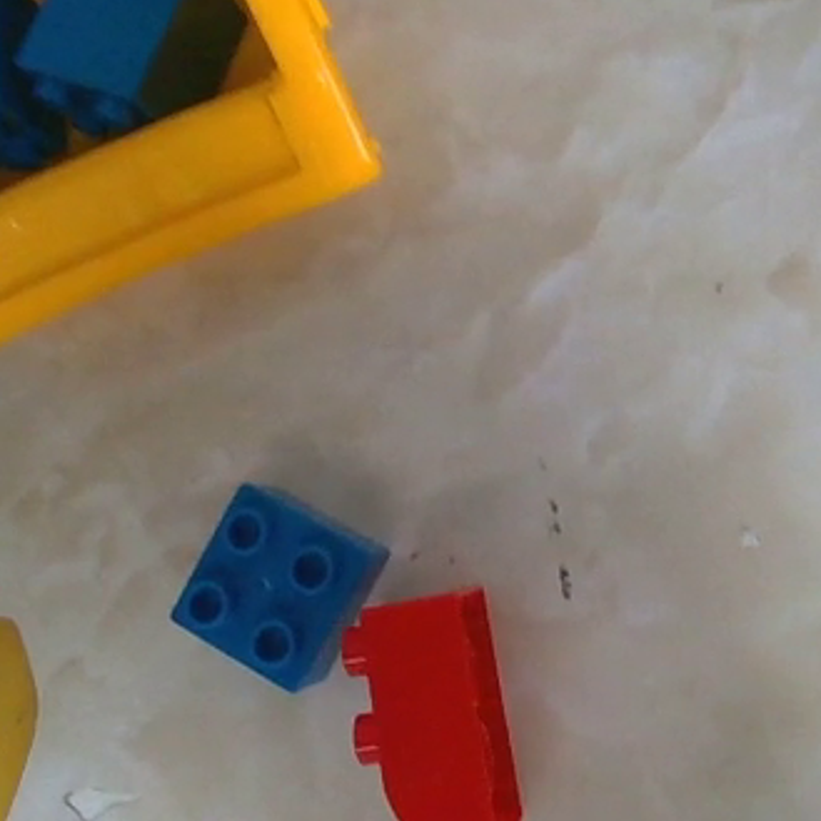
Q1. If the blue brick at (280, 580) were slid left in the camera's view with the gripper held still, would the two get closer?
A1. no

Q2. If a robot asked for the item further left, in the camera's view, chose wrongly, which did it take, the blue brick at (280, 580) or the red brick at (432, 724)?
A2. the red brick

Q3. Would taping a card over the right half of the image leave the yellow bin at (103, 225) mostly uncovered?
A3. yes

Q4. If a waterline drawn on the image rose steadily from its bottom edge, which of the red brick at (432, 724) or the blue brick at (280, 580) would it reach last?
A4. the blue brick

